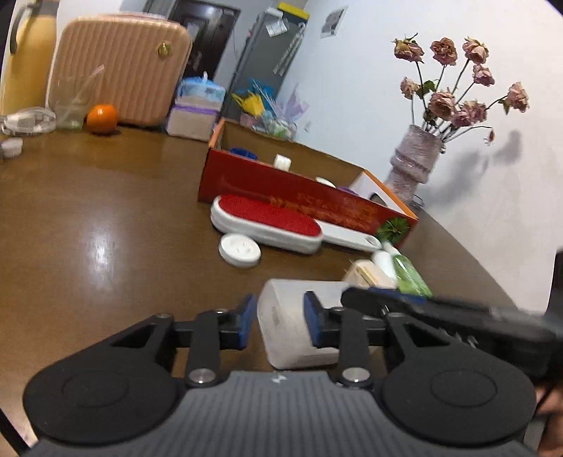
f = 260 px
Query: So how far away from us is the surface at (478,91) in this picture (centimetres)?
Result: 63.4
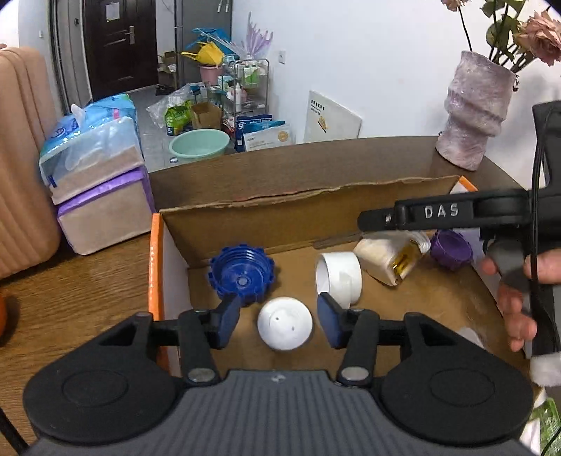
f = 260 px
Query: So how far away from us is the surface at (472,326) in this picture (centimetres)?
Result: 19.3
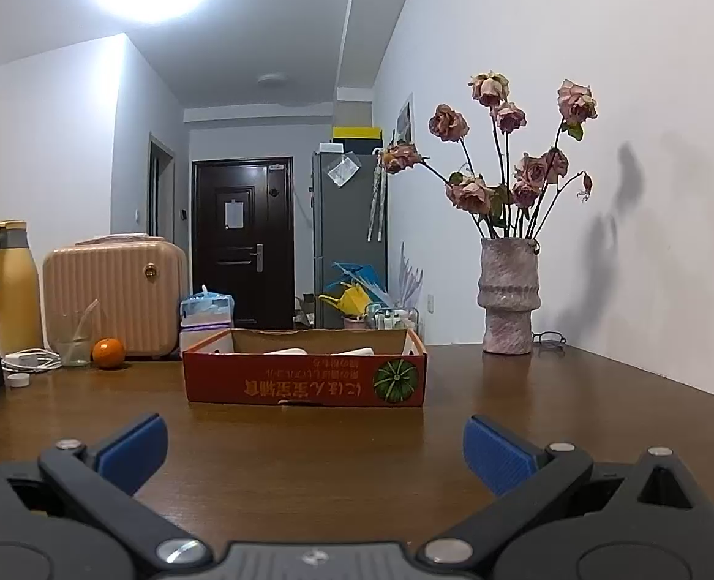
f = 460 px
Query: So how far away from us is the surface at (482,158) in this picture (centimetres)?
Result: 153.0
